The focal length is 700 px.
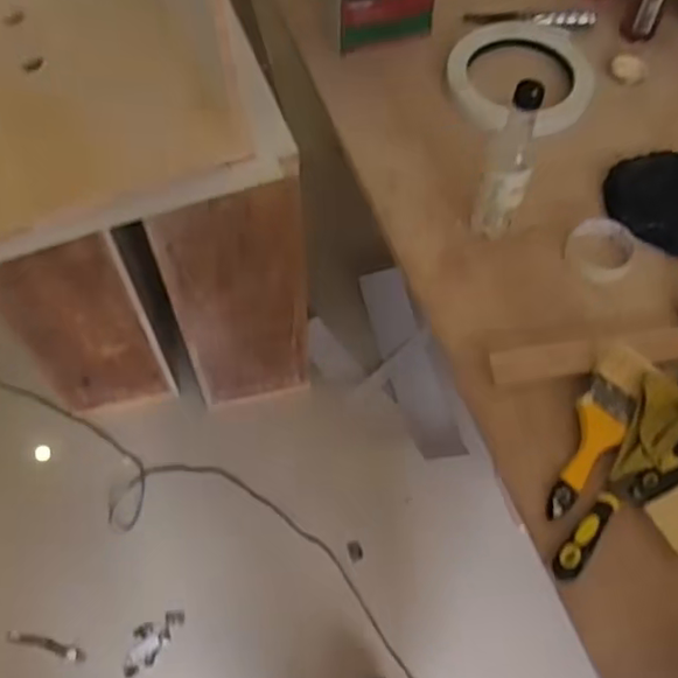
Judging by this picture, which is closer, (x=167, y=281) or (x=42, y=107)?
(x=42, y=107)

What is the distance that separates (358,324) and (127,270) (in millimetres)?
670

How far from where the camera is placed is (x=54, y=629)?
4.458ft

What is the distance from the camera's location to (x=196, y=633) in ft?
4.526

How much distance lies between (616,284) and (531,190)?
182 mm

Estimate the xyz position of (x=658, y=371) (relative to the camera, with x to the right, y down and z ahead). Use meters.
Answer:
(0.352, 0.037, 0.771)

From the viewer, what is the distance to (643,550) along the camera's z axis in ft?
2.312

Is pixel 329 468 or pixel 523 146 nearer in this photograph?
pixel 523 146

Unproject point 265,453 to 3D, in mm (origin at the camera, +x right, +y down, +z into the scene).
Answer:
(-168, 264, 1592)

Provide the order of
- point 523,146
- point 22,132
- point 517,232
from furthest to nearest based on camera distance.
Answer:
point 22,132 > point 517,232 > point 523,146

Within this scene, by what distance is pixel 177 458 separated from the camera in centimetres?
156.6

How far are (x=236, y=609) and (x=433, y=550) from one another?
1.401ft

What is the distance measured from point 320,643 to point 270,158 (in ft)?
3.125

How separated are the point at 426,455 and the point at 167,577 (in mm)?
610

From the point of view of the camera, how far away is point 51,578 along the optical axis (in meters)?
1.396

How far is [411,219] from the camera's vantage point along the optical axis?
3.089 feet

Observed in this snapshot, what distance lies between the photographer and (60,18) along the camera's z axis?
3.652 ft

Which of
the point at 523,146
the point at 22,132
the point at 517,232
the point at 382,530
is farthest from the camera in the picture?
the point at 382,530

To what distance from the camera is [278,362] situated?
1.497 m

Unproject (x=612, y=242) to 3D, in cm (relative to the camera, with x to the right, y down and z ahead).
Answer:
(34.6, -12.1, 89.8)

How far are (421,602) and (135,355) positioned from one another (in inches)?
30.86

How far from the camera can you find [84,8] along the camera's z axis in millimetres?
1127
